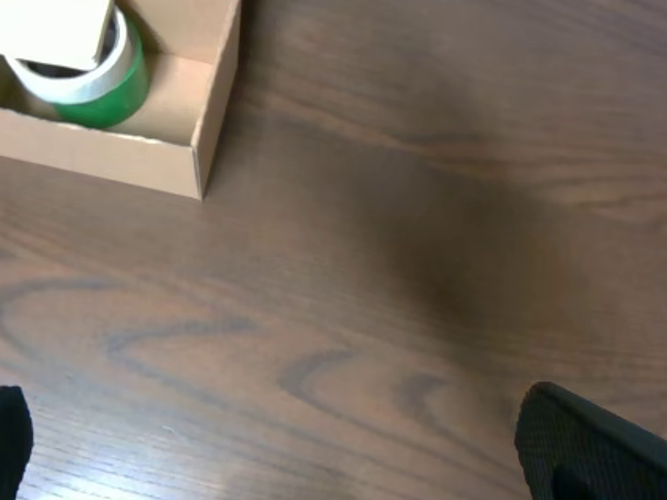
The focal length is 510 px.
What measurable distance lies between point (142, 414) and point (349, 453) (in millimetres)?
157

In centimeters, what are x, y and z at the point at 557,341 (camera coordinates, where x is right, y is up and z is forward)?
(18.3, -7.5, 44.8)

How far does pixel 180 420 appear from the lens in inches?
14.59

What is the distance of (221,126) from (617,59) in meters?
0.401

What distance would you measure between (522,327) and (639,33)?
1.119 feet

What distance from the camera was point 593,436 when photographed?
0.079 metres

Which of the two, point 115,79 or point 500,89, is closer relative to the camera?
point 115,79

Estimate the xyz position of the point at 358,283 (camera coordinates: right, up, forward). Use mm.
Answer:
(19, -27, 425)

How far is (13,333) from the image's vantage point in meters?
0.359

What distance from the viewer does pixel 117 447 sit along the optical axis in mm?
357

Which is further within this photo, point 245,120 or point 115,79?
point 245,120

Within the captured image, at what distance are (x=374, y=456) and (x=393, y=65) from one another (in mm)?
342

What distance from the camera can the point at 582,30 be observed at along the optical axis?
0.539 metres

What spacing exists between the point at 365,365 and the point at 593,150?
0.980 ft

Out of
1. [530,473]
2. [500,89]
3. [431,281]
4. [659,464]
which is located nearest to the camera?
[659,464]

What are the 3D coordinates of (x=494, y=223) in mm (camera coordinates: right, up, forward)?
(138, 24, 464)

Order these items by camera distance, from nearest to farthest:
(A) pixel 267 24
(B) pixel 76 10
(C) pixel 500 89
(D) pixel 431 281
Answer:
(B) pixel 76 10
(D) pixel 431 281
(A) pixel 267 24
(C) pixel 500 89

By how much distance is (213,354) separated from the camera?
38.7 centimetres

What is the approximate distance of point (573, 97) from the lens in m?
0.516

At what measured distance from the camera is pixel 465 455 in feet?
1.343

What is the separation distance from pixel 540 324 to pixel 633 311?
87mm

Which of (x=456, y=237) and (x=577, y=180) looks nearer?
(x=456, y=237)

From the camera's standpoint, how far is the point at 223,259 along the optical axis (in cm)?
40.6
